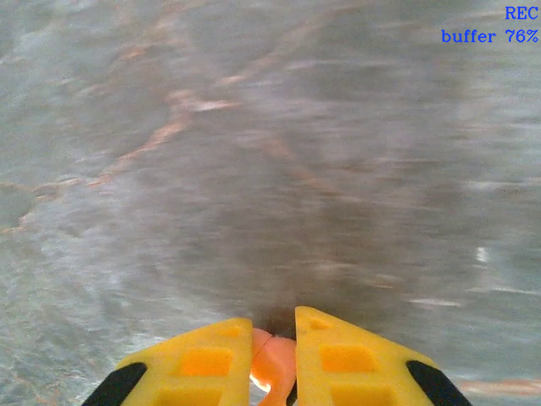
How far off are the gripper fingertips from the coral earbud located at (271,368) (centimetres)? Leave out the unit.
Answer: 1
